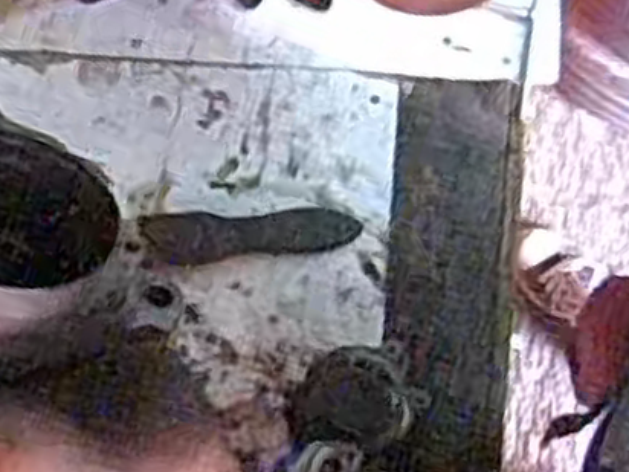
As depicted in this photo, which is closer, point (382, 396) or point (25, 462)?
point (25, 462)

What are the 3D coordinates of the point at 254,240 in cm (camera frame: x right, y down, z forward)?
(-4.9, 0.4, 90.1)

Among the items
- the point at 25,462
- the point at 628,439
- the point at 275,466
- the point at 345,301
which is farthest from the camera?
the point at 345,301

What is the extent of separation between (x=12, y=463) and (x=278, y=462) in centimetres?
45.3

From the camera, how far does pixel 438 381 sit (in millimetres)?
854

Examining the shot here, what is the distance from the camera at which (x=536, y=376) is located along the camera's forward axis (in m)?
1.498

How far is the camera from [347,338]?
0.881 metres

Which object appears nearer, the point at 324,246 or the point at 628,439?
the point at 628,439

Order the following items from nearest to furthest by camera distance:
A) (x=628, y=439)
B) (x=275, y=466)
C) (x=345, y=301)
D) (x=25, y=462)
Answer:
1. (x=25, y=462)
2. (x=628, y=439)
3. (x=275, y=466)
4. (x=345, y=301)

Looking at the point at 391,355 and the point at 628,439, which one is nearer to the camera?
the point at 628,439

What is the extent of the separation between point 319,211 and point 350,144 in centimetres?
6.3

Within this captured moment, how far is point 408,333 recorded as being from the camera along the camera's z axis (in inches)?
34.54

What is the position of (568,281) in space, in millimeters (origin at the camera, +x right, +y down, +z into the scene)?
(351, 63, 1513)

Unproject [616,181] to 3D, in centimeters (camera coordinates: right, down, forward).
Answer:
(43.3, -7.9, 156.9)

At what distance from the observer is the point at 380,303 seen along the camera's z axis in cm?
88.6

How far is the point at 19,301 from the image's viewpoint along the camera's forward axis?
13.37 inches

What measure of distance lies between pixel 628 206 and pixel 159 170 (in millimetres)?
857

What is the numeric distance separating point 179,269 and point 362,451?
0.219 m

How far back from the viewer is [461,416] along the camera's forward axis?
823 millimetres

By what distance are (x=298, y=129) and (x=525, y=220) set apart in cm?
68.8

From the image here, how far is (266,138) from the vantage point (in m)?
0.920

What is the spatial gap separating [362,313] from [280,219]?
0.102 metres

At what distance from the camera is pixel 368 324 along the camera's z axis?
882 mm
